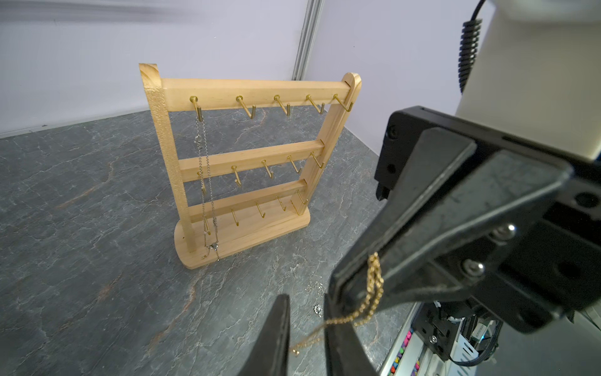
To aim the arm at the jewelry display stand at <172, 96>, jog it 10.9 centimeters left and 7.1 centimeters up.
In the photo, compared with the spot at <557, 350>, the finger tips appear higher.
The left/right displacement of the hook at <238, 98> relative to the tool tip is 6.2 centimeters left.
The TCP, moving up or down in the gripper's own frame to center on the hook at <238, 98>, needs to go 6.6 centimeters up.
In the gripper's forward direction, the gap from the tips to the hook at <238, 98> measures 15.6 centimeters.
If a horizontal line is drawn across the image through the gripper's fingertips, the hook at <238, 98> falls above it.
